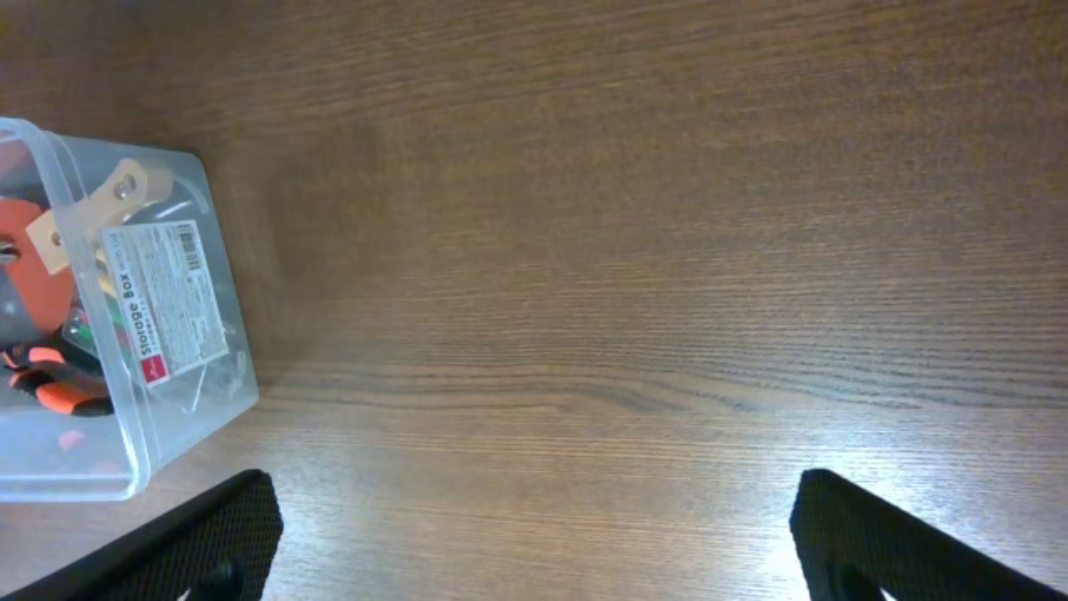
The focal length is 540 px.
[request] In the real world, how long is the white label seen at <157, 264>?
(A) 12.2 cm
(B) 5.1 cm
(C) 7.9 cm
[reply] C
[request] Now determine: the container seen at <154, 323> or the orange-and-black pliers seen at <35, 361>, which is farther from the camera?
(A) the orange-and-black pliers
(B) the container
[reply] A
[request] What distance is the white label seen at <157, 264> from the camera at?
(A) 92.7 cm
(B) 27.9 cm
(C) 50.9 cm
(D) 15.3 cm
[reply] B
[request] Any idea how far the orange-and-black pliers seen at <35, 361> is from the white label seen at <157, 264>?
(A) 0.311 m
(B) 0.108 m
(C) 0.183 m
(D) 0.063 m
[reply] C
